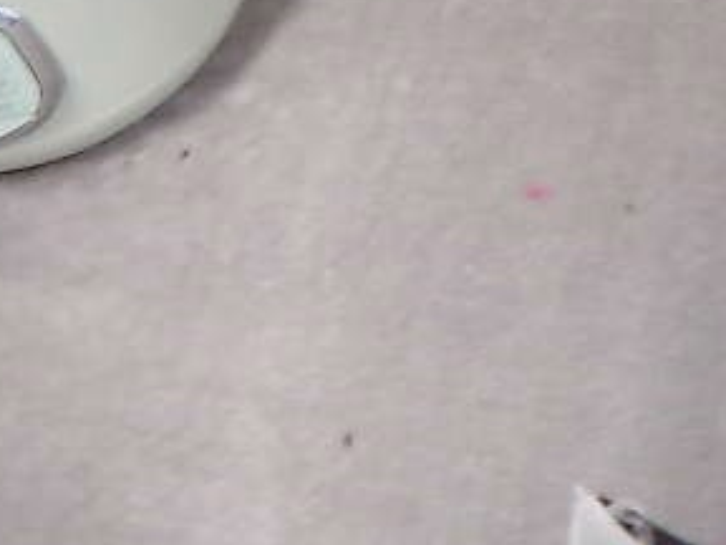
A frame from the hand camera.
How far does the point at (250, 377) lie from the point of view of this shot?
The distance from the camera to the point at (250, 377) is 45.5 centimetres.

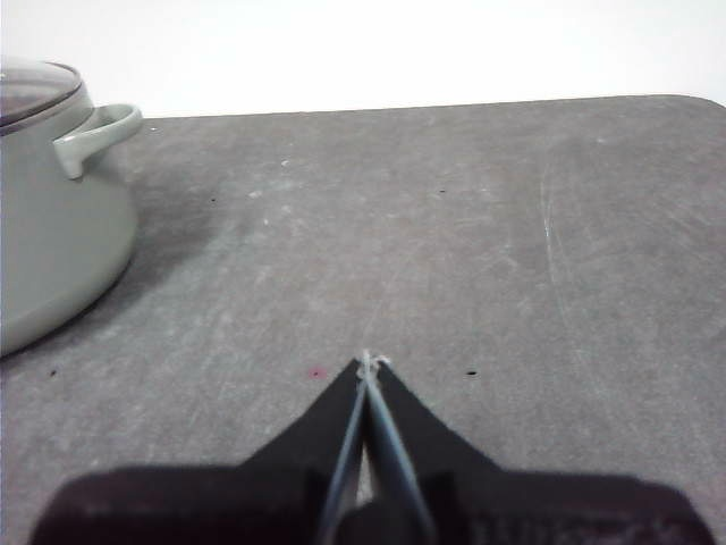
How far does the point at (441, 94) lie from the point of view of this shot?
The distance from the camera to the point at (441, 94) is 70.7 centimetres.

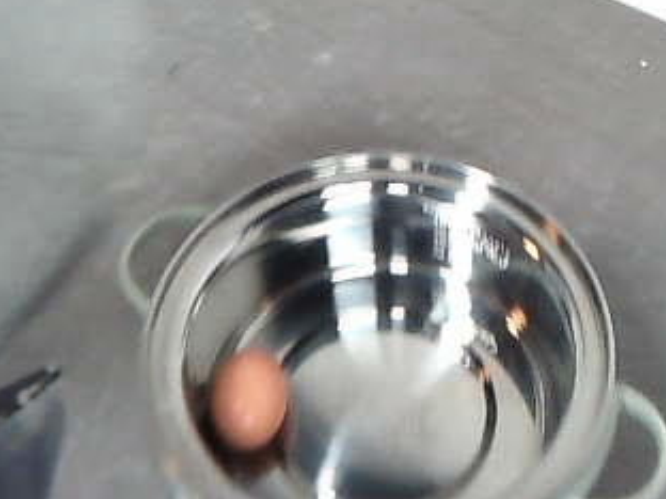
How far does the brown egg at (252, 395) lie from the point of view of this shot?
The distance from the camera to the brown egg at (252, 395) is 51.7 centimetres.

